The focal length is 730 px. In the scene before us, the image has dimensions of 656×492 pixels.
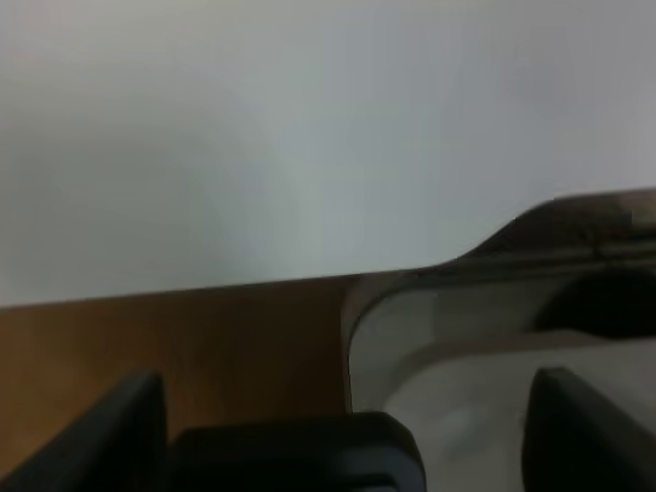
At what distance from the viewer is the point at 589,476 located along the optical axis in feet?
0.374

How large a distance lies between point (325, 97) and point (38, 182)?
117mm

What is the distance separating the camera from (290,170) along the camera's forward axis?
0.943 feet

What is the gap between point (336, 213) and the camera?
0.299m

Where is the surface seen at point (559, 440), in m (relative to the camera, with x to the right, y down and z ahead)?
(0.040, 0.034, 0.128)

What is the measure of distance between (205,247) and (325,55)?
0.297 ft

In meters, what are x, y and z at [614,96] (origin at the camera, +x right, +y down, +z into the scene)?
(0.115, -0.060, 0.297)

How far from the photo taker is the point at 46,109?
11.07 inches

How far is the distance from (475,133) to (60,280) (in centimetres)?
17.7

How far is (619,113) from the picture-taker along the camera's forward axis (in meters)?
0.298

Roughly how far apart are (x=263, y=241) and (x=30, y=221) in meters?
0.092

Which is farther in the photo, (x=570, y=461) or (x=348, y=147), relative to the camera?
(x=348, y=147)

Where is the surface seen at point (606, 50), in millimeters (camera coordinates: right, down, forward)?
(109, -77, 291)

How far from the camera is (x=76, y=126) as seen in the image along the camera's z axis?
0.284 m

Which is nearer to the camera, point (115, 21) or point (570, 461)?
point (570, 461)

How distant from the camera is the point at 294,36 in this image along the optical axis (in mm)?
275

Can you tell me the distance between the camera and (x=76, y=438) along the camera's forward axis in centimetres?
10.6

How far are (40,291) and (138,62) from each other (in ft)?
0.336

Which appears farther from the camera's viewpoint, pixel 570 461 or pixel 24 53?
pixel 24 53

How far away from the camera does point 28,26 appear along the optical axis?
0.274m

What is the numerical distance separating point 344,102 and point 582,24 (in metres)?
0.097
